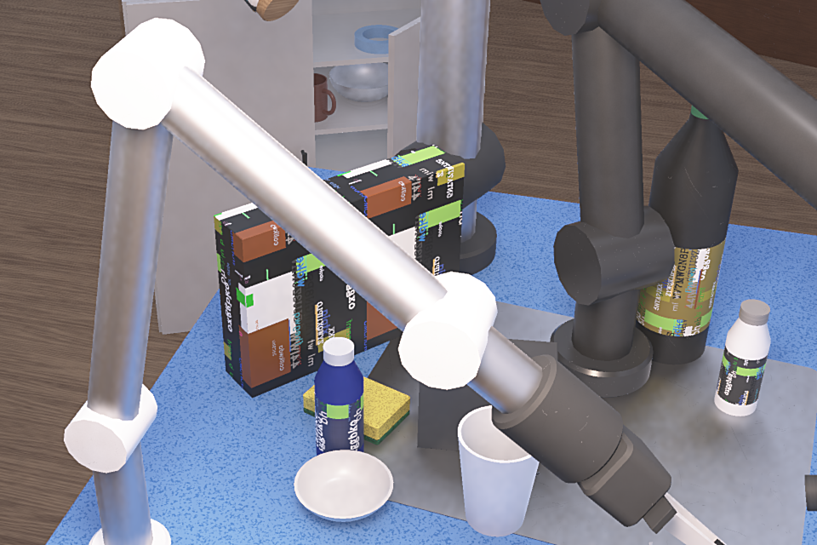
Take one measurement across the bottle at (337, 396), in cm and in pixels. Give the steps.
Real span ≈ 4.8 cm
Endpoints: (315, 396), (363, 396)
Span in the image = 363 - 315 = 48 px
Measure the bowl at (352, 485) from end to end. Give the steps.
Real span ≈ 9.5 cm
Endpoints: (294, 485), (392, 485)
Span in the image = 392 - 294 = 98 px
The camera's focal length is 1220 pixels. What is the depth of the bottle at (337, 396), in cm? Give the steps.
Depth = focal length × real span / span in the image = 1220 × 4.8 / 48 = 122.0 cm
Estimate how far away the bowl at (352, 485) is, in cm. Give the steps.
Depth = focal length × real span / span in the image = 1220 × 9.5 / 98 = 118.3 cm
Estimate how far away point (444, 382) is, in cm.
82.3
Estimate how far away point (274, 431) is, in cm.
128.4
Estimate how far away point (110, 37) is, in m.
4.43
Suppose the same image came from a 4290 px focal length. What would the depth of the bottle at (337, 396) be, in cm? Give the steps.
Depth = focal length × real span / span in the image = 4290 × 4.8 / 48 = 429.0 cm
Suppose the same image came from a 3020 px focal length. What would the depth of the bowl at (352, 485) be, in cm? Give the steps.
Depth = focal length × real span / span in the image = 3020 × 9.5 / 98 = 292.8 cm
